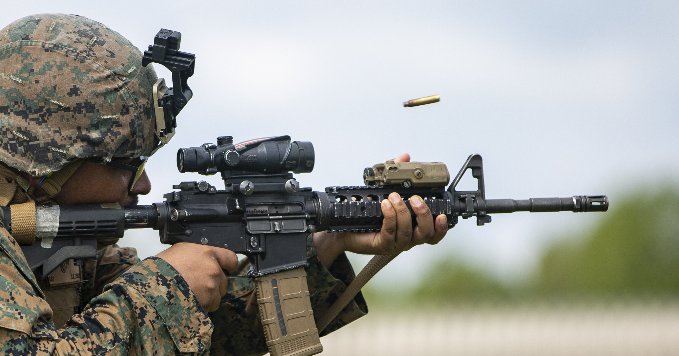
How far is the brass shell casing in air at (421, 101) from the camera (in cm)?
903.9
